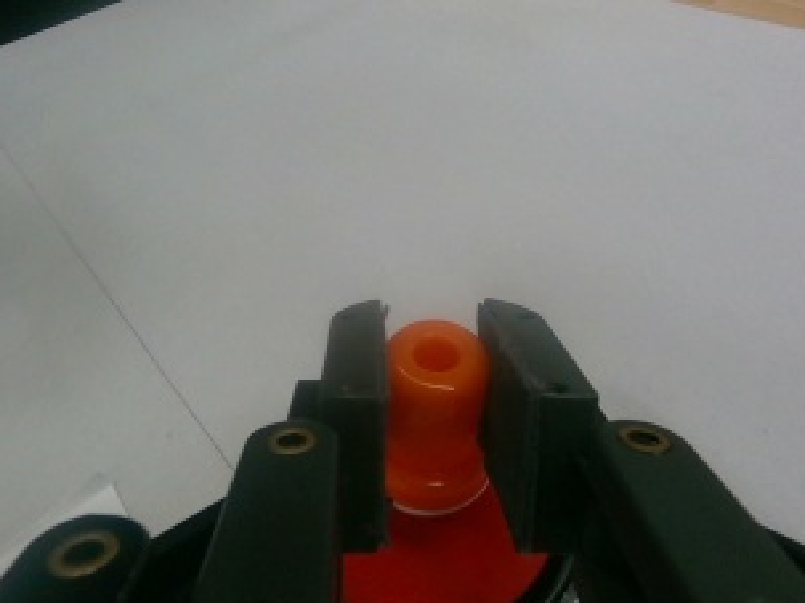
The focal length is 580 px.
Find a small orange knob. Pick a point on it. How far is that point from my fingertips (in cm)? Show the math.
Where the fingertips would meet: pixel (427, 351), depth ≈ 11.2 cm
Small orange knob: pixel (439, 359), depth ≈ 9.6 cm
Forward = object depth − fingertip depth = 9.6 − 11.2 = -1.6 cm
Right of the fingertips ≈ 0.1 cm
Down from the fingertips ≈ 0.0 cm
Distance = √(forward² + right² + down²) = √((-1.6)² + 0.1² + 0.0²) = 1.6 cm
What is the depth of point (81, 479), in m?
0.147
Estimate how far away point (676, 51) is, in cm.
25.4
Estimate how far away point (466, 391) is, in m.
0.091
